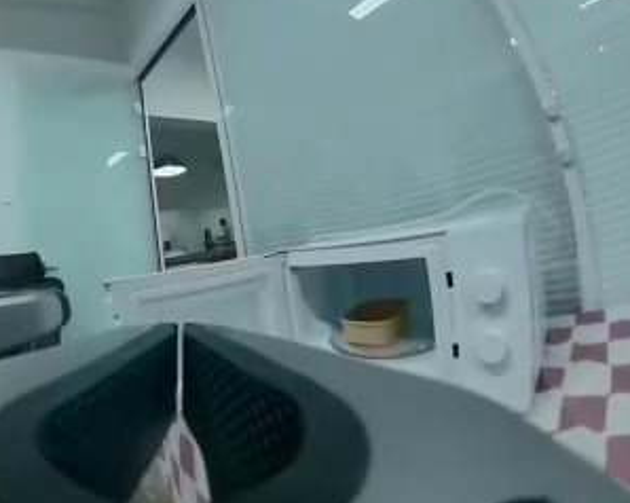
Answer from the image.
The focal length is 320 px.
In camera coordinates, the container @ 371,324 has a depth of 67 cm.
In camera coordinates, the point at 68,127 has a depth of 151 cm.
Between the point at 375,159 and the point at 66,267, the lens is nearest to the point at 375,159.
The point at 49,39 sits 137 cm from the camera.
